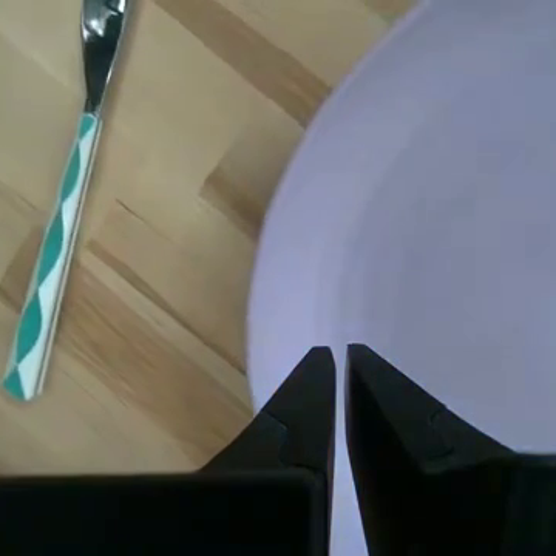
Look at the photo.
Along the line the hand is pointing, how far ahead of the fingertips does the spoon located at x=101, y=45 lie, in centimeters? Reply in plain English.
Along the tool axis, the spoon located at x=101, y=45 sits beyond the tool tip by 10.1 cm.
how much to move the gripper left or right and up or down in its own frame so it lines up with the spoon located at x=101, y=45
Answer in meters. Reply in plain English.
To line the gripper up with the spoon located at x=101, y=45 in its own frame, it should move 0.078 m to the left and 0.072 m up.
